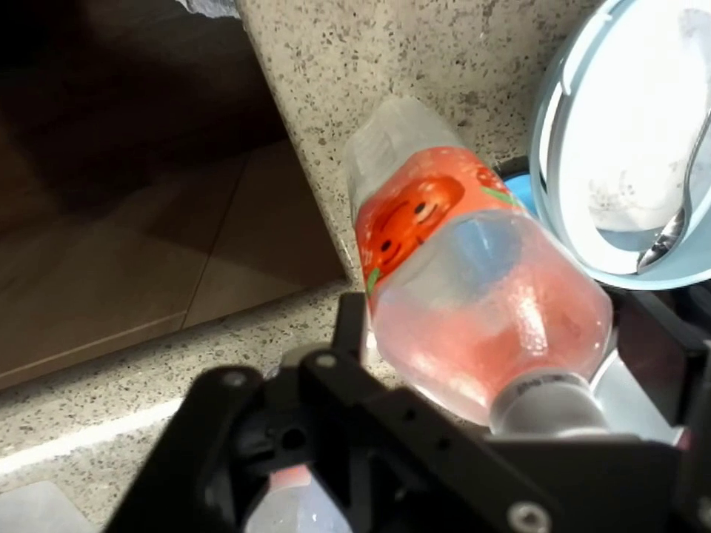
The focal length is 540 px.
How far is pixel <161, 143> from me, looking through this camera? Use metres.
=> about 1.240 metres
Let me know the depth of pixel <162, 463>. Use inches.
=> about 3.6 inches
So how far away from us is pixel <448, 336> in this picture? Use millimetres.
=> about 186 millimetres
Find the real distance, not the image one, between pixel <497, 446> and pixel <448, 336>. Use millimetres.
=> about 92 millimetres
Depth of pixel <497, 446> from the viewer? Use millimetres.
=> about 95 millimetres
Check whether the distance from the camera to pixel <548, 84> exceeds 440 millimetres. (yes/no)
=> no
